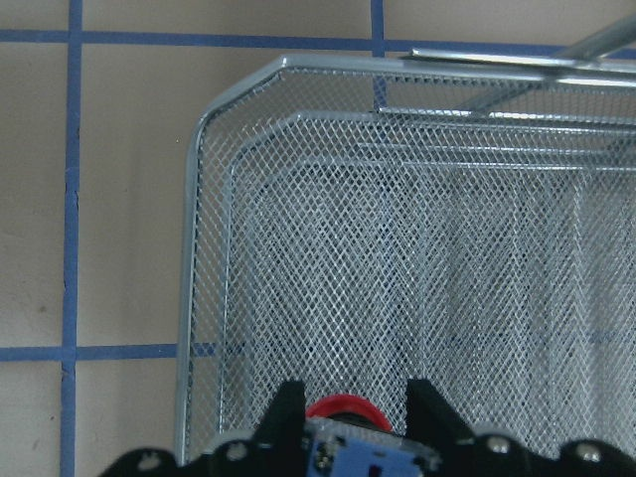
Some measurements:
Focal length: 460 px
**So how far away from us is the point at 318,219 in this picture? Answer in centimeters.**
35.1 cm.

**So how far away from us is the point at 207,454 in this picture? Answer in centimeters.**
11.1 cm.

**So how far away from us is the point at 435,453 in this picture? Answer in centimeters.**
13.1 cm.

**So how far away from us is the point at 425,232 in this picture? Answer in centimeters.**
35.4 cm.

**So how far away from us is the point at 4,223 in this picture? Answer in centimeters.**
33.8 cm.

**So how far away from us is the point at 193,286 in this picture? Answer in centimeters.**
20.7 cm.

